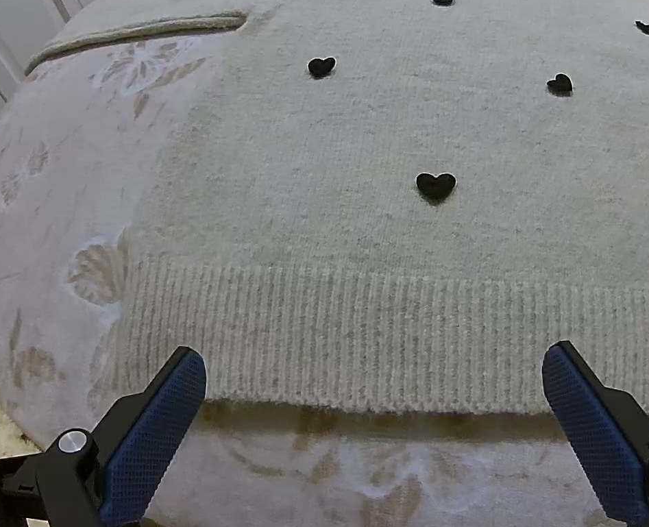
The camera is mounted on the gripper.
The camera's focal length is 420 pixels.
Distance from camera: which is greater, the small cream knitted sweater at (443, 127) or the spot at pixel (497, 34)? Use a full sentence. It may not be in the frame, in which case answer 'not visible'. Between the small cream knitted sweater at (443, 127) and the spot at pixel (497, 34), the object deeper in the scene is the spot at pixel (497, 34).
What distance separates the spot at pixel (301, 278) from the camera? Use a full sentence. Measured from the camera, the spot at pixel (301, 278) is 20.7 centimeters away.
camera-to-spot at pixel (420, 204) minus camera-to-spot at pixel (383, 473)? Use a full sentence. The additional distance from the camera to the spot at pixel (420, 204), beyond the spot at pixel (383, 473), is 5.5 centimeters.
